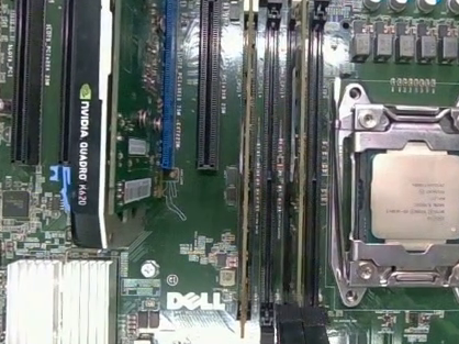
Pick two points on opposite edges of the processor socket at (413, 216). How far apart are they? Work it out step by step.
True span ~ 8.3 cm
Endpoints: (413, 106), (413, 286)
Span in the image = 286 - 106 = 180 px
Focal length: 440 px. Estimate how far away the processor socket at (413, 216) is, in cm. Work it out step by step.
Depth = focal length * true span / span in the image = 440 * 8.3 / 180 = 20.3 cm
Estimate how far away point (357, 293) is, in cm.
20.1
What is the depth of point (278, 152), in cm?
20.0
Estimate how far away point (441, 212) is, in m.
0.197
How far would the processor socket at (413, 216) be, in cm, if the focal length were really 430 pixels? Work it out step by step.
Depth = focal length * true span / span in the image = 430 * 8.3 / 180 = 19.8 cm
